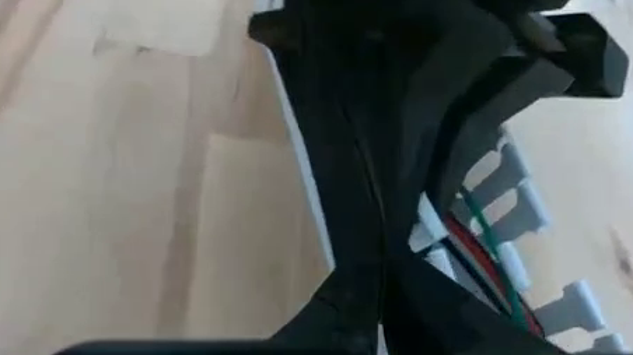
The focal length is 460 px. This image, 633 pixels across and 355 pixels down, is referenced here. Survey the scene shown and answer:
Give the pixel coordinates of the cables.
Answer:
(488, 246)

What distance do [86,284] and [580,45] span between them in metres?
0.165

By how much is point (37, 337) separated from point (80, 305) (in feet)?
0.038

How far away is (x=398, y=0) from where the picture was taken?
0.114 m

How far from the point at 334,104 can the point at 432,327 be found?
6.7cm

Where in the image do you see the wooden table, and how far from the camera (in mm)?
[67, 201], 133 mm

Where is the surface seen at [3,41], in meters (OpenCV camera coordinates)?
(-0.104, -0.045, 0.153)

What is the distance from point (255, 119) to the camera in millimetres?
166

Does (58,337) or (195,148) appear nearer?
(58,337)

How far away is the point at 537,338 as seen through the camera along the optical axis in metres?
0.061

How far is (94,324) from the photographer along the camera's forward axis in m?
0.118

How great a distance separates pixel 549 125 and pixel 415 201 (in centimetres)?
13.8

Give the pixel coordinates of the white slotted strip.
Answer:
[521,207]

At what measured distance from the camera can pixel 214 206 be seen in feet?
0.475

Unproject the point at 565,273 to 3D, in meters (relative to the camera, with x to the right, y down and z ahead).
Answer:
(0.096, 0.037, 0.171)

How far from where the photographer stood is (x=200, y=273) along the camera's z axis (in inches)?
5.24

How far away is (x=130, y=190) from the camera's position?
0.140 meters

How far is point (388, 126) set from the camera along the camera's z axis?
114 mm

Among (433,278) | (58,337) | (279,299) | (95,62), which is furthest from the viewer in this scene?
(95,62)

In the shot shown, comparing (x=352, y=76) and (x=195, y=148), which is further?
(x=195, y=148)
